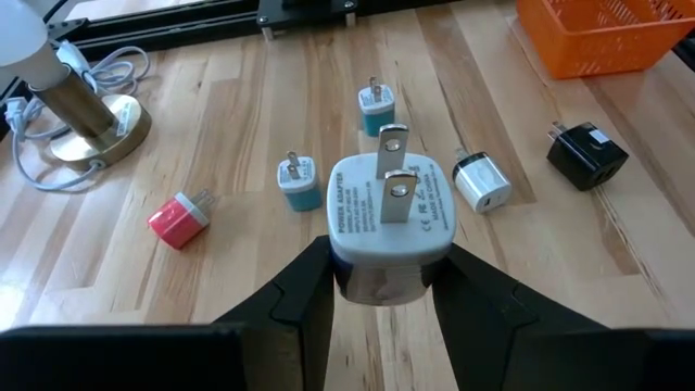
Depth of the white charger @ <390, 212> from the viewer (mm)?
75 mm

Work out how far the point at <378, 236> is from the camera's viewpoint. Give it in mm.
76 mm

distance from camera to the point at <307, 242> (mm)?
277 mm

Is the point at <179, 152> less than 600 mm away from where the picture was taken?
yes

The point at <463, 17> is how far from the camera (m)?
0.424 m

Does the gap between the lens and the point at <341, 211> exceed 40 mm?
yes

